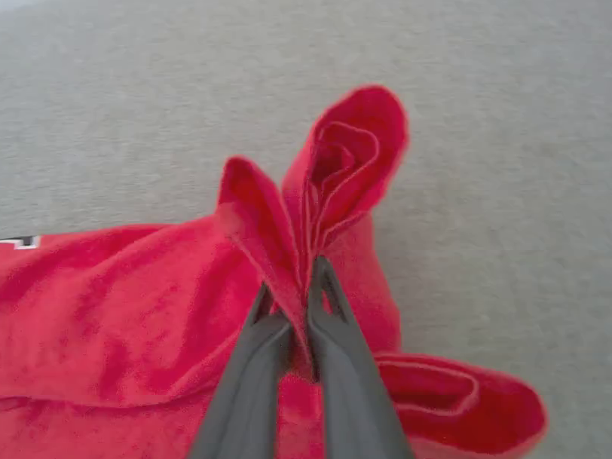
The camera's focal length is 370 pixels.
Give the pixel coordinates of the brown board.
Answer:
No brown board in view
Which is closer to the camera if you compare the surface at 78,253 and the surface at 44,394?
Answer:
surface at 44,394
how far away is the garment near 85,310 from the surface at 166,155
Answer in cm. No need to be exact. Number only.
Answer:
9
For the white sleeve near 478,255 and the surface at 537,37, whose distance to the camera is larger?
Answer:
Not in this picture
What's the range from the camera to the surface at 139,341, in cm? No need to be exact. Number only.
Answer:
15
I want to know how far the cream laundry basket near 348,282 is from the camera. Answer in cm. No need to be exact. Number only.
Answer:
Not found
